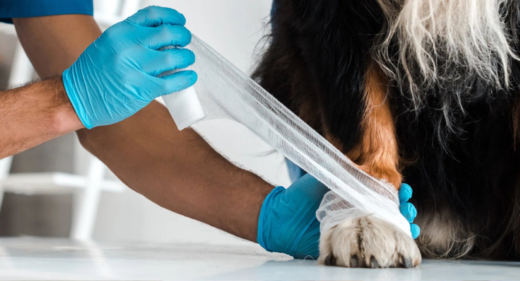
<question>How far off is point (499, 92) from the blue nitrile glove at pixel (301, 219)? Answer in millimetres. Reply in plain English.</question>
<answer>Point (499, 92) lies at a distance from the blue nitrile glove at pixel (301, 219) of about 217 mm.</answer>
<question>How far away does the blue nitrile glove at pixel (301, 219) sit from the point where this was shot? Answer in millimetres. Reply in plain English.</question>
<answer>The distance from the camera to the blue nitrile glove at pixel (301, 219) is 737 mm.</answer>
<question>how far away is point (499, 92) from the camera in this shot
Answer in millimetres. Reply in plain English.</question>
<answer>From the viewpoint of this photo, point (499, 92) is 693 mm away.</answer>
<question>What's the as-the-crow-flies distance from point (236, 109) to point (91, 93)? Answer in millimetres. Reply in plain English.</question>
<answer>The estimated distance from point (91, 93) to point (236, 109) is 131 mm.</answer>
